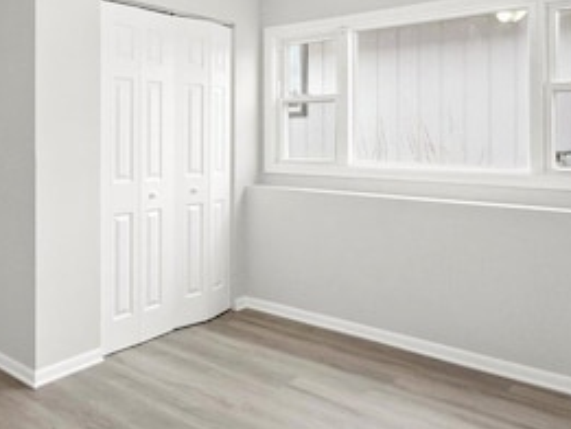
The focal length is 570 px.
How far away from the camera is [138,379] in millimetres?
3328

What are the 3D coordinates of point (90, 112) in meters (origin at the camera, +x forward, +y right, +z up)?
(3.27, -1.18, 0.61)

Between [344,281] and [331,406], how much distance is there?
1194mm

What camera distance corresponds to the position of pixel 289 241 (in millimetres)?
4508

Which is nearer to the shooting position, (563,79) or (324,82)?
(563,79)

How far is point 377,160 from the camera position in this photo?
14.5 ft

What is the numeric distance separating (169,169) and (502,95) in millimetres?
2218

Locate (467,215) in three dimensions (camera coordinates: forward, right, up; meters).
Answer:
(3.80, 1.06, 0.03)

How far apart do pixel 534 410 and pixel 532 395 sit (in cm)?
20

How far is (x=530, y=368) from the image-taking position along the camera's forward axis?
3701mm

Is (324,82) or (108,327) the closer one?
(108,327)

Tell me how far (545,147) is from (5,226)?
3.27m

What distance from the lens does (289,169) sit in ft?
15.4

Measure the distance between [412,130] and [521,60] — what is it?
32.4 inches

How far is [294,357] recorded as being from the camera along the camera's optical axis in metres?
3.81

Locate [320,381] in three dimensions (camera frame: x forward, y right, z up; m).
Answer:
(3.49, 0.15, -0.91)

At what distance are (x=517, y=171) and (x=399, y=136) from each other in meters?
0.81

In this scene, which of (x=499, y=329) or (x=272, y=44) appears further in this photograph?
(x=272, y=44)

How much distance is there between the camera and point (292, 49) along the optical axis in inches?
185

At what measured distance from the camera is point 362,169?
171 inches

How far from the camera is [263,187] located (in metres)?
4.63
